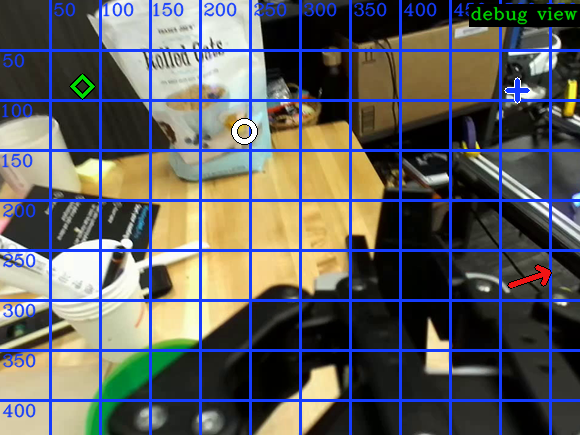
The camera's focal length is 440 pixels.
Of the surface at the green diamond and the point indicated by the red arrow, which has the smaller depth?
The surface at the green diamond.
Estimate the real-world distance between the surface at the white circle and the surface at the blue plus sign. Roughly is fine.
~70 inches.
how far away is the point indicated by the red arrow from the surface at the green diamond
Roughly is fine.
~71 inches.
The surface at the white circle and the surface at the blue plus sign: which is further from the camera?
The surface at the blue plus sign.
